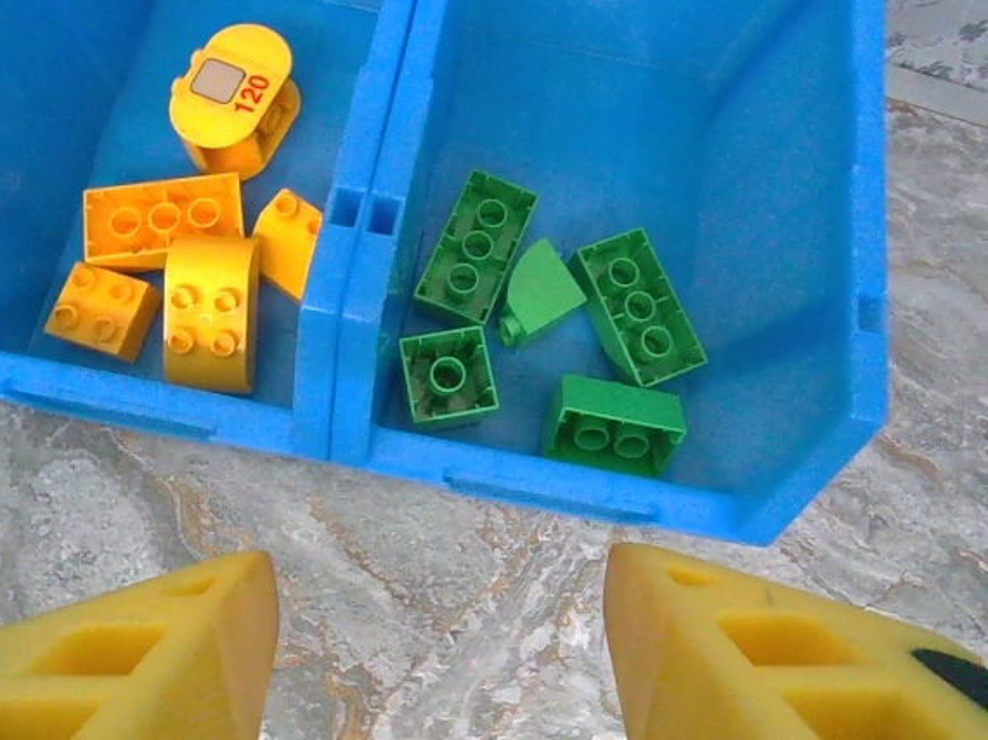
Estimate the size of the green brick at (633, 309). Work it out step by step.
True size ≈ 6.5 cm
Opposite edges: (599, 241), (668, 379)
Size in the image = √((668 - 599)² + (379 - 241)²) = 154 px
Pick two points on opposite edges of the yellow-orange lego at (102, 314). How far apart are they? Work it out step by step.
True size ≈ 3.0 cm
Opposite edges: (91, 347), (116, 275)
Size in the image = √((116 - 91)² + (347 - 275)²) = 76 px
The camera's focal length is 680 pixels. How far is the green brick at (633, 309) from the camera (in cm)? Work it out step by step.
Depth = focal length × true size / size in the image = 680 × 6.5 / 154 = 28.7 cm
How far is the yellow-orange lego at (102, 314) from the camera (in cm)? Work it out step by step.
Depth = focal length × true size / size in the image = 680 × 3.0 / 76 = 26.8 cm
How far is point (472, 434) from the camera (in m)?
0.281
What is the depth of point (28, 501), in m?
0.270
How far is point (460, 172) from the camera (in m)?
0.315
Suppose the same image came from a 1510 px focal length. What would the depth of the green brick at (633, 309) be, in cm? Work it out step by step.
Depth = focal length × true size / size in the image = 1510 × 6.5 / 154 = 63.7 cm
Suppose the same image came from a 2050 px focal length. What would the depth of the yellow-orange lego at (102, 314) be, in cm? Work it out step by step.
Depth = focal length × true size / size in the image = 2050 × 3.0 / 76 = 80.9 cm
